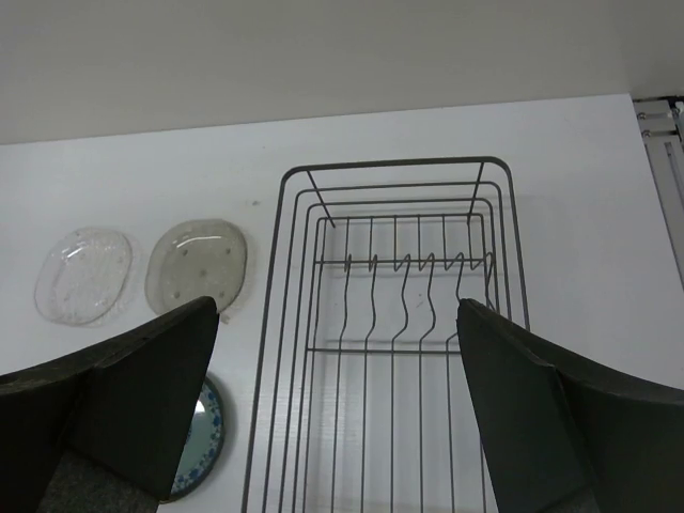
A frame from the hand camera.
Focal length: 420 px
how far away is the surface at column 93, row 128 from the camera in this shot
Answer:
~69.2 cm
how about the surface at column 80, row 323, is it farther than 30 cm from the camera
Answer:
yep
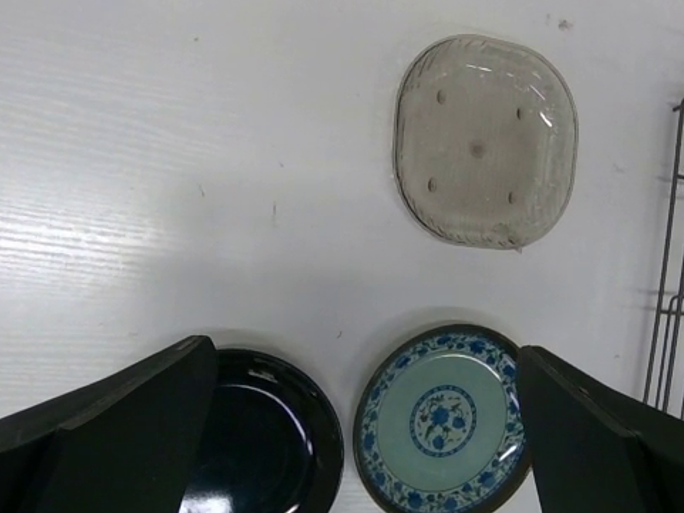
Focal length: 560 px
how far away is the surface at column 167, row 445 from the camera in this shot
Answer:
~12.1 cm
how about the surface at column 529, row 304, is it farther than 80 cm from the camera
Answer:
nope
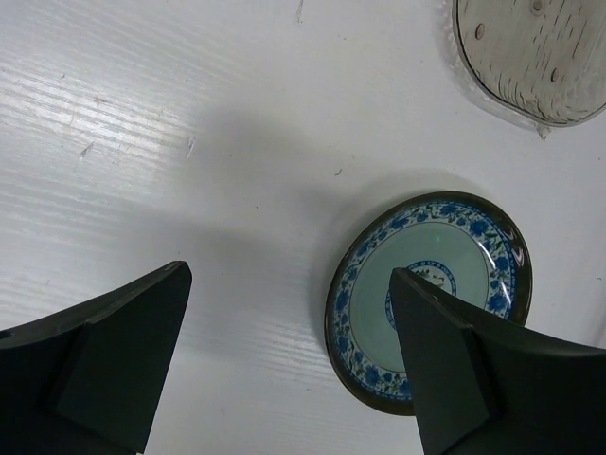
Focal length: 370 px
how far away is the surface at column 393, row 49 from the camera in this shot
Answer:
~21.3 cm
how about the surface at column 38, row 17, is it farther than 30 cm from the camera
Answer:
nope
